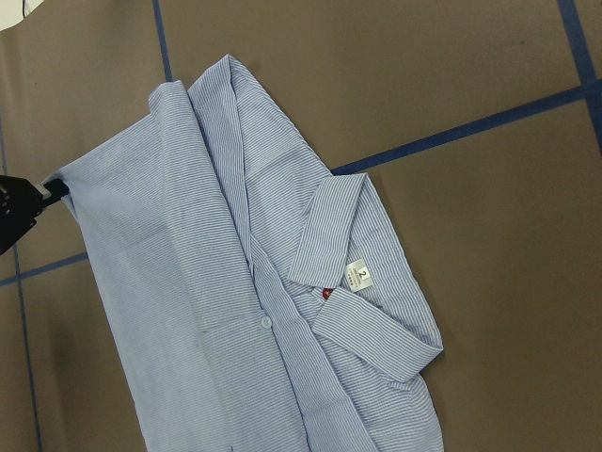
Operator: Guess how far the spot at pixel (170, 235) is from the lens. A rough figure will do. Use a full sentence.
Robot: From the viewpoint of this photo, the spot at pixel (170, 235) is 47 cm away.
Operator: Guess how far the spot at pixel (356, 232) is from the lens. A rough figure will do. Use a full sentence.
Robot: From the viewpoint of this photo, the spot at pixel (356, 232) is 40 cm away.
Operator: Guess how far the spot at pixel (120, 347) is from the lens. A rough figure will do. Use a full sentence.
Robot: From the viewpoint of this photo, the spot at pixel (120, 347) is 56 cm away.
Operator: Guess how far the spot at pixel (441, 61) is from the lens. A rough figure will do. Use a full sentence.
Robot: From the viewpoint of this photo, the spot at pixel (441, 61) is 36 cm away.
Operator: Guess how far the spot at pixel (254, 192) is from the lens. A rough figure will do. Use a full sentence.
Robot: From the viewpoint of this photo, the spot at pixel (254, 192) is 46 cm away.
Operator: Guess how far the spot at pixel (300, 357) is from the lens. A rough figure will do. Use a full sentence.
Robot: From the viewpoint of this photo, the spot at pixel (300, 357) is 41 cm away.
